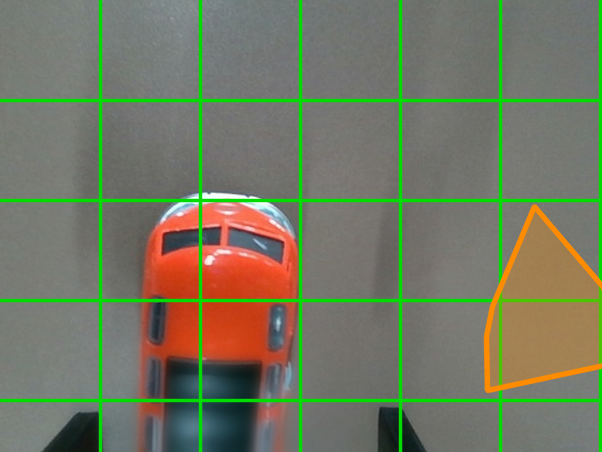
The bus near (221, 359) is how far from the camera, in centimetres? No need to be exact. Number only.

13

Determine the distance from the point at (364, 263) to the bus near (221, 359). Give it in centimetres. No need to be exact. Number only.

8

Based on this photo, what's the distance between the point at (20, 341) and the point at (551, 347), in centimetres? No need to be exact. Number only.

21

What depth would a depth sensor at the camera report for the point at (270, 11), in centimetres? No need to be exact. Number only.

17

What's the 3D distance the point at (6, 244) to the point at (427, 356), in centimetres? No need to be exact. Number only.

17

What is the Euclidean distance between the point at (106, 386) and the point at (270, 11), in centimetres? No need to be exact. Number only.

15

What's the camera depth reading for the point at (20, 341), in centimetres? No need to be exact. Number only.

17

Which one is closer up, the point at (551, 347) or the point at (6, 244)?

point at (6, 244)

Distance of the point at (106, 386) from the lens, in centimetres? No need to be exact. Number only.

18

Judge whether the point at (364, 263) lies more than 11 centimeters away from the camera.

Yes

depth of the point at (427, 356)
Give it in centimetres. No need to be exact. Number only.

19

